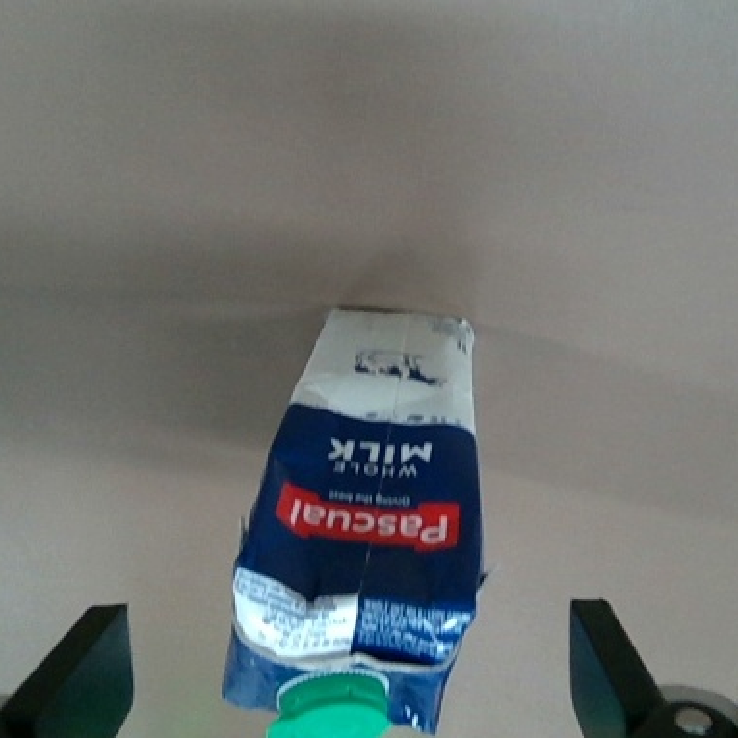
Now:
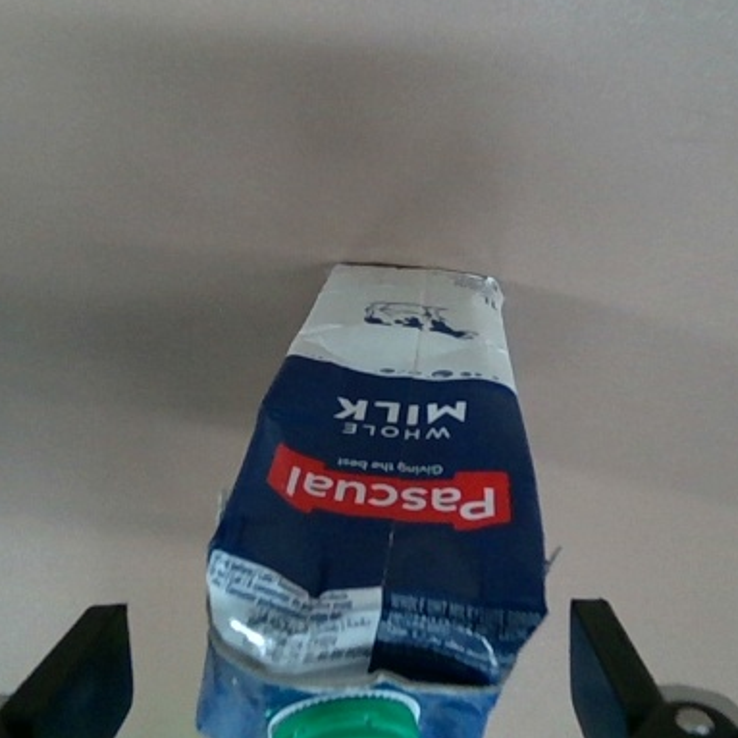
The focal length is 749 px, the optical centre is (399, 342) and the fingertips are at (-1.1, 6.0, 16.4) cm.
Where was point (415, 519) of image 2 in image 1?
[386, 542]
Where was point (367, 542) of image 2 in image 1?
[350, 559]
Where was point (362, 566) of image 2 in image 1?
[345, 577]
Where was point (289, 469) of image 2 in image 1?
[292, 502]
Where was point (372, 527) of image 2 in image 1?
[354, 547]
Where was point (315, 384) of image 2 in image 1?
[313, 429]
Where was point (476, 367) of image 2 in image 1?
[443, 411]
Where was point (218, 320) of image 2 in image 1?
[232, 355]
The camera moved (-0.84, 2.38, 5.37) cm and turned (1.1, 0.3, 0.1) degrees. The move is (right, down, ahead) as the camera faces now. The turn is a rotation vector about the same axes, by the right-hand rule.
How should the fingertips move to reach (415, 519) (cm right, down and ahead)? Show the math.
Match in image 1: (386, 542)
Lens distortion: small
Corrected for the turn = (386, 542) rotated by (-1.1, -0.3, -0.1) degrees = (382, 558)
Parallax in y = 558 - 519 = 39 px
Pixels from centre = 558 - 342 = 216 px
Depth = (focal length × move down - pixels from centre × move ahead) / parallax = (749 × 2.38 - 216 × 5.37) / 39 = (1782.62 - 1159.92) / 39 = 622.7 / 39 = 16.0 cm
Right of the camera = (x - centre x) × depth / focal length = (415 - 399) × 16.0 / 749 = 0.3 cm
Down from the camera = (y - centre y) × depth / focal length = (519 - 342) × 16.0 / 749 = 3.8 cm
From the fingertips = (right, down, depth) - fingertips = (0.3, 3.8, 16.0) - (-1.1, 6.0, 16.4) = (1.4, -2.2, -0.4) cm
Would the fingertips close on that exact spot? no
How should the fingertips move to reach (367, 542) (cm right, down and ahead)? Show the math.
Match in image 1: (350, 559)
Lens distortion: small
Corrected for the turn = (350, 559) rotated by (-1.1, -0.3, -0.1) degrees = (346, 575)
Parallax in y = 575 - 542 = 33 px
Pixels from centre = 575 - 342 = 233 px
Depth = (focal length × move down - pixels from centre × move ahead) / parallax = (749 × 2.38 - 233 × 5.37) / 33 = (1782.62 - 1251.21) / 33 = 531.41 / 33 = 16.1 cm
Right of the camera = (x - centre x) × depth / focal length = (367 - 399) × 16.1 / 749 = -0.7 cm
Down from the camera = (y - centre y) × depth / focal length = (542 - 342) × 16.1 / 749 = 4.3 cm
From the fingertips = (right, down, depth) - fingertips = (-0.7, 4.3, 16.1) - (-1.1, 6.0, 16.4) = (0.4, -1.7, -0.3) cm
Would the fingertips close on that exact spot? maybe
